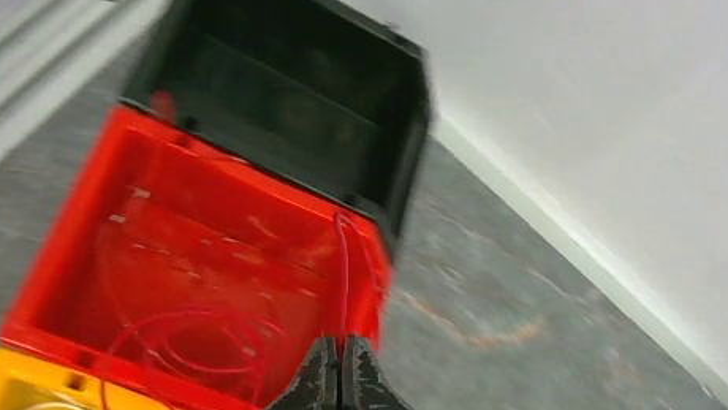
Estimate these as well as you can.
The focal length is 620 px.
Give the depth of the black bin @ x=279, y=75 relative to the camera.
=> From the lens, the black bin @ x=279, y=75 is about 41.7 centimeters away.
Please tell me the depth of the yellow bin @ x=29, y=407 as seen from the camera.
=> The yellow bin @ x=29, y=407 lies at roughly 30.4 centimeters from the camera.
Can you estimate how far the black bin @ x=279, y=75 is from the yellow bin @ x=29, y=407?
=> The real-world distance between the yellow bin @ x=29, y=407 and the black bin @ x=279, y=75 is approximately 25.5 centimeters.
